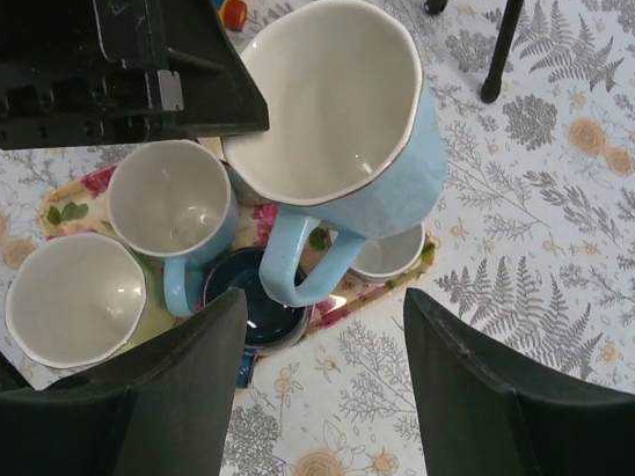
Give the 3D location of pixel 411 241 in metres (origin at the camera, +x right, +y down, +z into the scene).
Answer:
(0.068, 0.003, 0.328)

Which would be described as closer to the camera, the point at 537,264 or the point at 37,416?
the point at 37,416

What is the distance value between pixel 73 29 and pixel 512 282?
395 mm

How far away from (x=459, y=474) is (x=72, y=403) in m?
0.071

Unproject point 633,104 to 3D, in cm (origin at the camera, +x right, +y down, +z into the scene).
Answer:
(33.0, -13.9, 46.4)

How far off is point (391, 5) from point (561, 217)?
0.282 metres

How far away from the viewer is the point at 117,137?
0.117m

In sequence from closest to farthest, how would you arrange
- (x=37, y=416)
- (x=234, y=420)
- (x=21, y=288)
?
(x=37, y=416) < (x=21, y=288) < (x=234, y=420)

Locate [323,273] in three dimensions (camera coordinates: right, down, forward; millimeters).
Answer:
(3, 17, 210)

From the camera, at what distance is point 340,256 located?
0.715 ft

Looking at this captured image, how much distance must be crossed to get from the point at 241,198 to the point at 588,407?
0.385 metres

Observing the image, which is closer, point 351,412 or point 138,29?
point 138,29

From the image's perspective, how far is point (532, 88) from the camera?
1.521ft

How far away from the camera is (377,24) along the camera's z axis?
0.559 feet

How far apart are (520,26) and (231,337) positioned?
0.502 meters

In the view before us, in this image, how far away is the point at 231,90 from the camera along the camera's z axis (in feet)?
0.558

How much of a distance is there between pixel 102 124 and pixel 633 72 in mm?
553

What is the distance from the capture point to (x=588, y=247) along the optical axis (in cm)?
42.1

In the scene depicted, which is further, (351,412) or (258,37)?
(351,412)

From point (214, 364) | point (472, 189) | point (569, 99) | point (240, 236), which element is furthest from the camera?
point (569, 99)

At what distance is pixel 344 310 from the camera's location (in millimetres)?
387

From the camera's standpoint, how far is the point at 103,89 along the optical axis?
0.332 ft

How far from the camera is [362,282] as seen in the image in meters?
0.401
